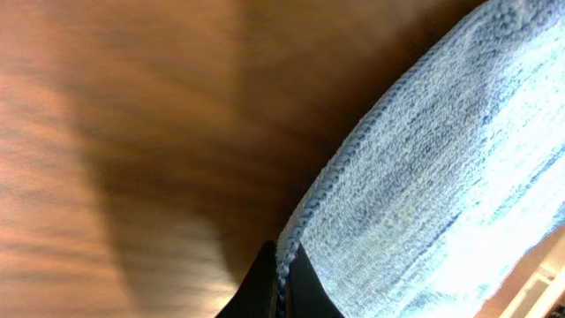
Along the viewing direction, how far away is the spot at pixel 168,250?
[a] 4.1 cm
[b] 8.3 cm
b
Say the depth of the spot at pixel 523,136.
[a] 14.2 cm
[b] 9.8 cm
a
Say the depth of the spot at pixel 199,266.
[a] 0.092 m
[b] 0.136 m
a
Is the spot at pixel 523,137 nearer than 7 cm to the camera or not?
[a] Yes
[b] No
b
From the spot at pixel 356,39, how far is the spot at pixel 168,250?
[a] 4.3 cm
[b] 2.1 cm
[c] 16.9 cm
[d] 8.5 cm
d
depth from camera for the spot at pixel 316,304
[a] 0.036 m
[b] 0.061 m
b
